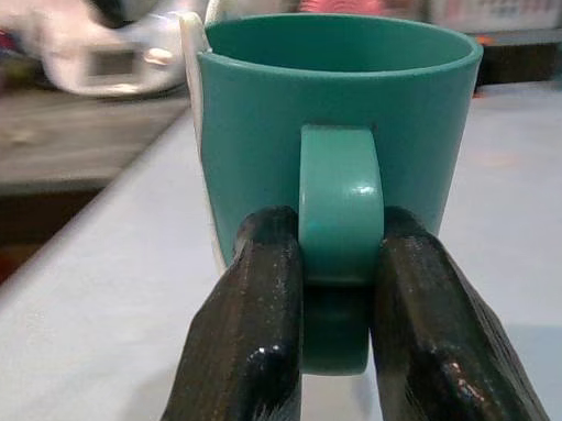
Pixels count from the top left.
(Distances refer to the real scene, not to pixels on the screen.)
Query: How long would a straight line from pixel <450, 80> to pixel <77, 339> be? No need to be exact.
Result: ~23 cm
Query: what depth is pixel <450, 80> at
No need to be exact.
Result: ~10 cm
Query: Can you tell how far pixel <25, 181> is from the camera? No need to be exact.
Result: ~51 cm
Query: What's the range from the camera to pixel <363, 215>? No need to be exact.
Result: ~8 cm
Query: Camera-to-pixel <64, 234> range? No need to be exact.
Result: ~37 cm
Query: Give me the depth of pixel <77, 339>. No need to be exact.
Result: ~24 cm
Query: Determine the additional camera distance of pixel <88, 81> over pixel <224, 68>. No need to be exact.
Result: ~76 cm
